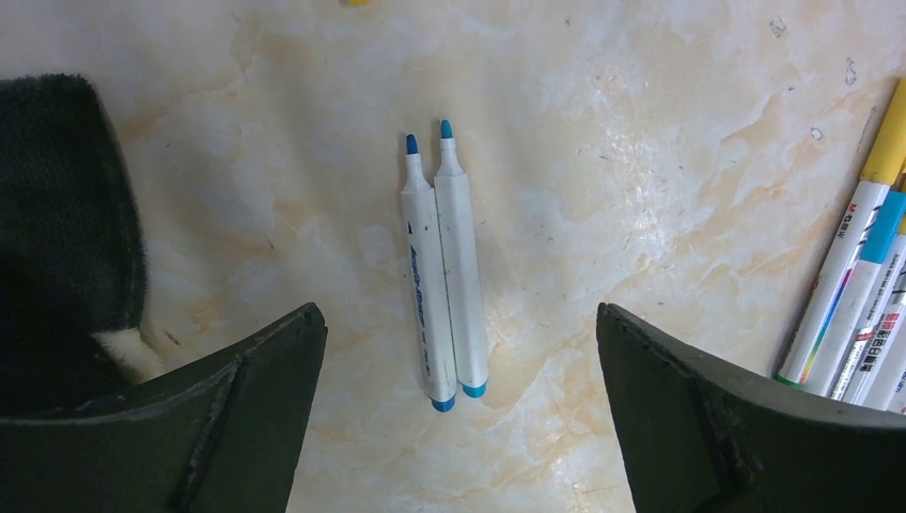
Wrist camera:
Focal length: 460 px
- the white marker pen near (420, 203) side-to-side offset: 1.5 cm left.
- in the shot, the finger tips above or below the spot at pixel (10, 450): Above.
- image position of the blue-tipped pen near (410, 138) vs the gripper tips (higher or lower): Higher.
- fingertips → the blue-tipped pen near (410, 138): 6.8 cm.
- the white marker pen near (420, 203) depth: 16.9 cm.
